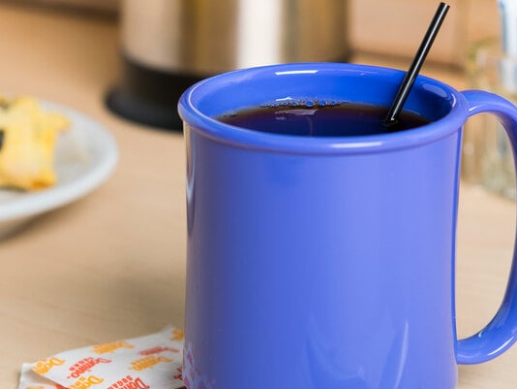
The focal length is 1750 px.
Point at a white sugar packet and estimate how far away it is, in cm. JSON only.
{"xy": [119, 367], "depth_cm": 54.7}
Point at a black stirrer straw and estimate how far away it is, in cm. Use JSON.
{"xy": [415, 65], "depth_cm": 49.7}
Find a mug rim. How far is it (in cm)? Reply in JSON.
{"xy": [318, 142], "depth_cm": 45.8}
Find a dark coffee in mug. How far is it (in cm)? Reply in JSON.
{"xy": [322, 120], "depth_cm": 50.2}
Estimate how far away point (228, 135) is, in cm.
46.5
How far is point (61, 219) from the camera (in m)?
0.678
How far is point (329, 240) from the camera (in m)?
0.470
